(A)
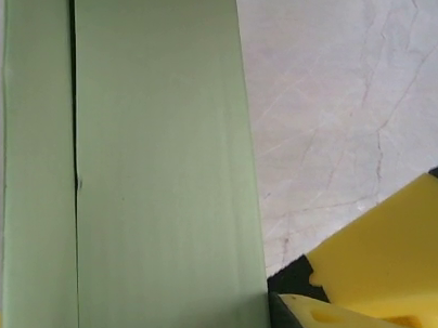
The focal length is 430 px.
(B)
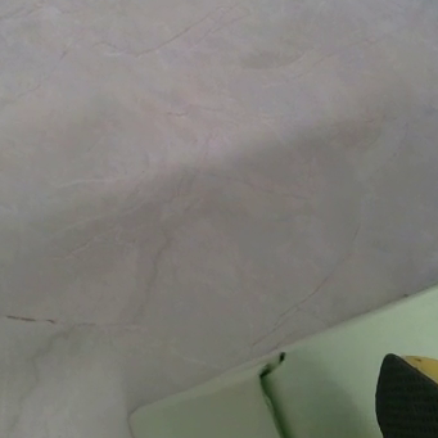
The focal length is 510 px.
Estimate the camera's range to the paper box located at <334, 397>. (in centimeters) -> 9.8
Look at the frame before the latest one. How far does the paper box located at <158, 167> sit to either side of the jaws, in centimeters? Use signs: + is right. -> -0.4
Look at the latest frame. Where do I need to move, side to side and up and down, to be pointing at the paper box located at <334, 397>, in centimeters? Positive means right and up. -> (+3.1, -0.6)
